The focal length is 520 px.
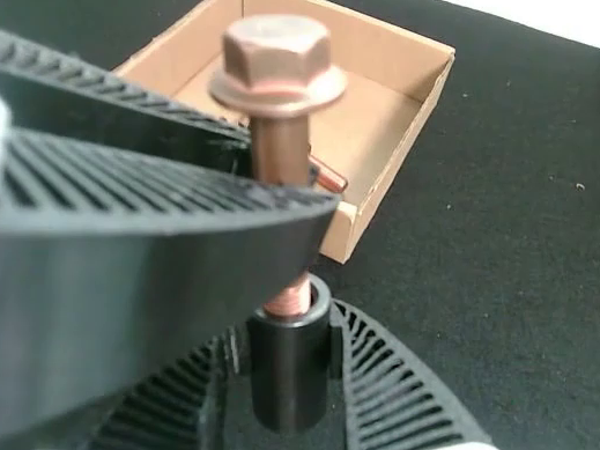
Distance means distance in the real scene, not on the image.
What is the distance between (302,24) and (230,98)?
0.01m

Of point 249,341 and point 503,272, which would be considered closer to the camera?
point 249,341

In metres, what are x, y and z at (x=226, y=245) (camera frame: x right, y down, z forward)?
(-0.009, 0.002, 0.063)

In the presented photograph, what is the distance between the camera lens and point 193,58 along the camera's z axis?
1.136 ft

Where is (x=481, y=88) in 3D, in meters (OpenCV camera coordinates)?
(0.129, -0.097, 0.368)

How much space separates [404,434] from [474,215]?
0.23 metres

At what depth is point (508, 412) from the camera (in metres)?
0.23

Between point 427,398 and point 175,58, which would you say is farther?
point 175,58

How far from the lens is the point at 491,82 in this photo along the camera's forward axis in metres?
0.37

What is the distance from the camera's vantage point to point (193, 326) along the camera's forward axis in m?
0.06

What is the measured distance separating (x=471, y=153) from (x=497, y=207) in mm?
44

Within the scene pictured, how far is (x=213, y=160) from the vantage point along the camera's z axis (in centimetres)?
10.1

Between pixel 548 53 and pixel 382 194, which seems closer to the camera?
pixel 382 194

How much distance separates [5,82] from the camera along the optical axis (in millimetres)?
77

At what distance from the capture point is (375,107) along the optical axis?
0.34 m

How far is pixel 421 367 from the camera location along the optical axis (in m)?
0.10

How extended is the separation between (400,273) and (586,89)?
22.8 centimetres

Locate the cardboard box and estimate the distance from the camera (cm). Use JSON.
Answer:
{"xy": [342, 15], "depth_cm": 34.0}

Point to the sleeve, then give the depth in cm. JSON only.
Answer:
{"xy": [290, 380], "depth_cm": 12.0}
